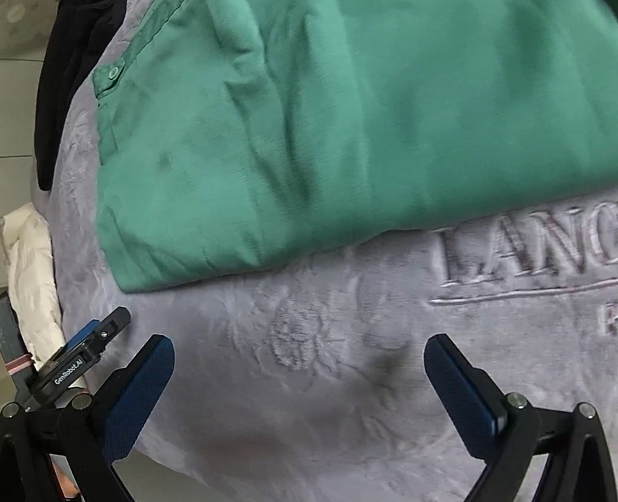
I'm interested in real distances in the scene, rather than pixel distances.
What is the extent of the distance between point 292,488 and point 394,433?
130mm

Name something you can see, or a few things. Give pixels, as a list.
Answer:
- black cloth (74, 67)

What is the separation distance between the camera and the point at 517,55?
0.287 feet

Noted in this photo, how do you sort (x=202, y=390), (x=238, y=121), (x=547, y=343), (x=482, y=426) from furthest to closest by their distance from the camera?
1. (x=202, y=390)
2. (x=238, y=121)
3. (x=547, y=343)
4. (x=482, y=426)

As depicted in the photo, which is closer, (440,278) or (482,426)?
(482,426)

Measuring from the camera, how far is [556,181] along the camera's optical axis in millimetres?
90

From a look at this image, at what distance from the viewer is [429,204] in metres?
0.118

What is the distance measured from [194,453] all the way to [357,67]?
0.416 meters

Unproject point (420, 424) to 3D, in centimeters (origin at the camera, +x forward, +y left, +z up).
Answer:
(14.3, -6.5, -10.0)

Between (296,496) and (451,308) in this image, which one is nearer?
(451,308)

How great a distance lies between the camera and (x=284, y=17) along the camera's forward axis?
150mm

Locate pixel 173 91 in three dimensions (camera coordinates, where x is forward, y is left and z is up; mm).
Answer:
(212, 116, 138)

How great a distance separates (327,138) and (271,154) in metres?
0.039

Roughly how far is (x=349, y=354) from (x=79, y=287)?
19.88 inches

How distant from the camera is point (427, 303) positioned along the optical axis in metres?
0.144

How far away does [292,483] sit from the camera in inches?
7.92

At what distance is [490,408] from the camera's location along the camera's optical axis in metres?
0.063

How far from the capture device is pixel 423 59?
0.362 ft
